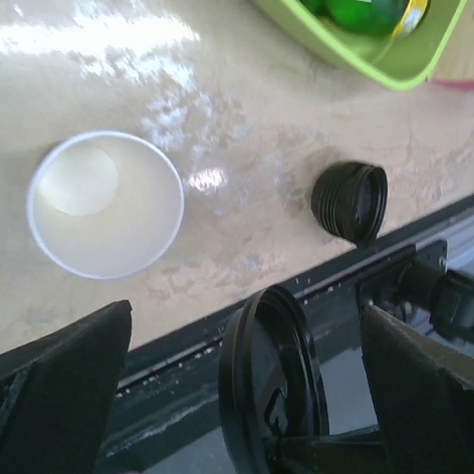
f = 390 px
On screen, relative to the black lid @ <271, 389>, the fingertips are higher.
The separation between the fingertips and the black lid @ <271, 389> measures 6 cm.
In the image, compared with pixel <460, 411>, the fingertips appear higher.
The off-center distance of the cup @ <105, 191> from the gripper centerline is 12 cm left.
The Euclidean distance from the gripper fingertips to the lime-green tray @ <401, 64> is 37 cm.
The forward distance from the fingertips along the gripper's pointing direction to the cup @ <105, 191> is 17 cm.
